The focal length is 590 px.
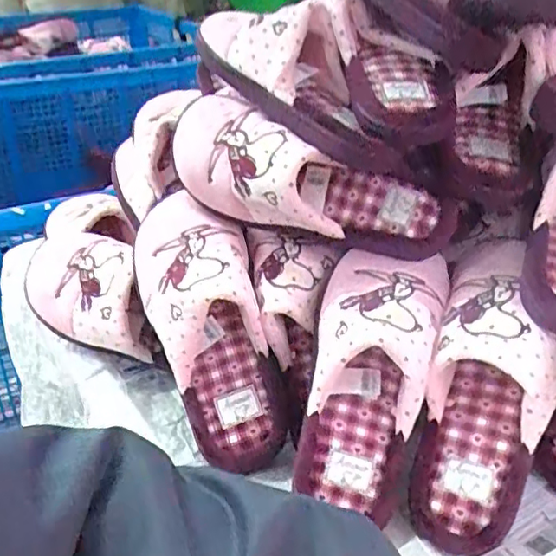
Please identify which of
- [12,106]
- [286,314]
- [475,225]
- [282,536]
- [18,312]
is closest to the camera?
[282,536]

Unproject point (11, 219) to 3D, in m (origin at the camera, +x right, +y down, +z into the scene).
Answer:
(-0.353, -0.078, 0.784)

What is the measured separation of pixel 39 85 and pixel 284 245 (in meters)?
0.964

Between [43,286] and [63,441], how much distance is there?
0.329m

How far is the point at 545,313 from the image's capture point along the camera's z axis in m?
0.419

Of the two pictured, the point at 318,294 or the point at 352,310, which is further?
the point at 318,294

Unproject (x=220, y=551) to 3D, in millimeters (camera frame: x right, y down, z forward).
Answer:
(-24, 112, 242)

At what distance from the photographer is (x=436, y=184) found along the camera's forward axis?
49.2 cm

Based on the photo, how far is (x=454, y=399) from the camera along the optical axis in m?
0.451

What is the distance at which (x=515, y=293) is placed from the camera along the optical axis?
0.442 m

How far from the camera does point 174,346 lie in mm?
473

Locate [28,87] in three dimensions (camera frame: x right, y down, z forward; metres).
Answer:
(-0.533, -0.405, 1.259)

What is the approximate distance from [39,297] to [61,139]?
100.5 cm

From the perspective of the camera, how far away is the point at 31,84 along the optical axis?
4.066ft

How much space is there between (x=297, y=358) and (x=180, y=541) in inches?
10.85

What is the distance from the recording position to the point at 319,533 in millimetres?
253

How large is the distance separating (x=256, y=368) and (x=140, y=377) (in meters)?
0.128

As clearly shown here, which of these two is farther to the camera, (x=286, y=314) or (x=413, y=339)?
(x=286, y=314)

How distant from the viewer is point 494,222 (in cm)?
53.1

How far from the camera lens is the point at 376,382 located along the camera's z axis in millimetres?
451

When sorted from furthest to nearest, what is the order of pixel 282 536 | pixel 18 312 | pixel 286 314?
pixel 18 312
pixel 286 314
pixel 282 536

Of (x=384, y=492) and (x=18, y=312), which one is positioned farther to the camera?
(x=18, y=312)

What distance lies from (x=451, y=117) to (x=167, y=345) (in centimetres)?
28.3
